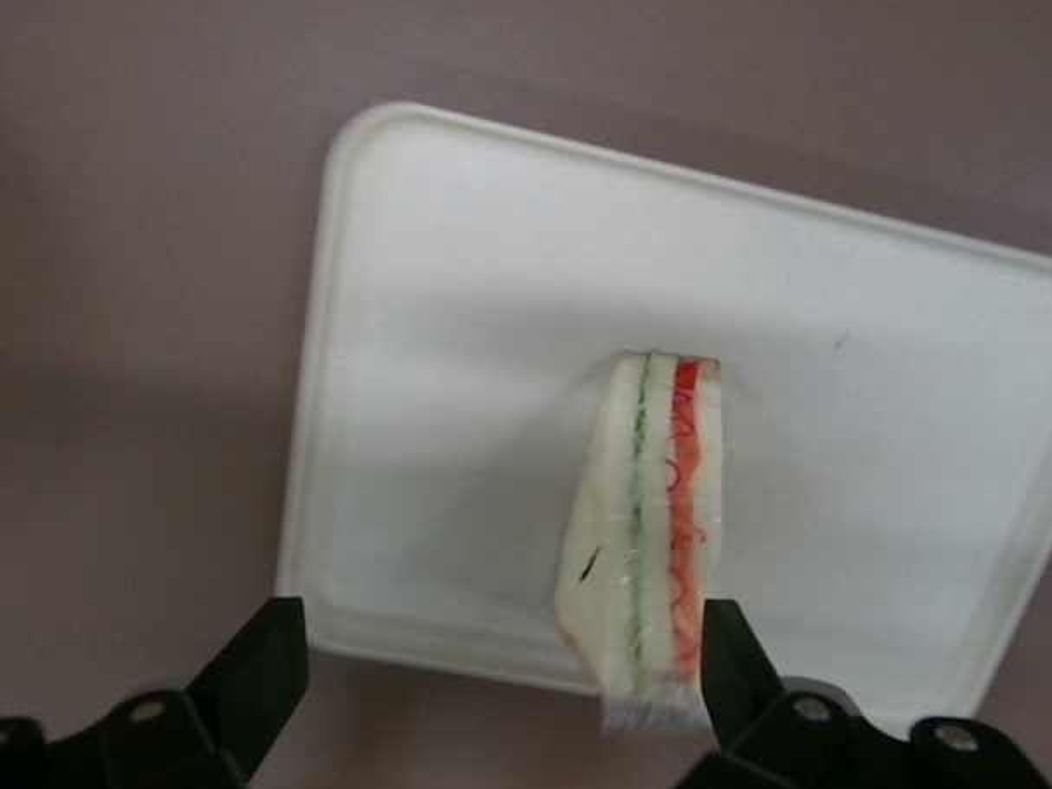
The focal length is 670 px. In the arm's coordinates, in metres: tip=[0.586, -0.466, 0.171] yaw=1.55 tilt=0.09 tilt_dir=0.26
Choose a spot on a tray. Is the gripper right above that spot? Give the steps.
Tray: pixel (919, 373)
Where the gripper would land: (522, 415)
Error right in the picture: about 0.192 m
Error up in the picture: about 0.017 m
Picture right, in the arm's axes = (cos(yaw), sin(yaw)) = (cos(1.55), sin(1.55)) = (0.021, 1.000)
Picture up, in the arm's axes = (-sin(yaw), cos(yaw)) = (-1.000, 0.021)
Move = error right * picture right + error up * picture up = 0.192 * (0.021, 1.000) + 0.017 * (-1.000, 0.021) = (-0.013, 0.192) m
Goal = tip + move = (0.586, -0.466) + (-0.013, 0.192) = (0.573, -0.274) m
Length of the move = sqrt((-0.013)^2 + 0.192^2) = 0.192 m
Lined up (within 0.02 m)? 0.192 >= 0.02, so no
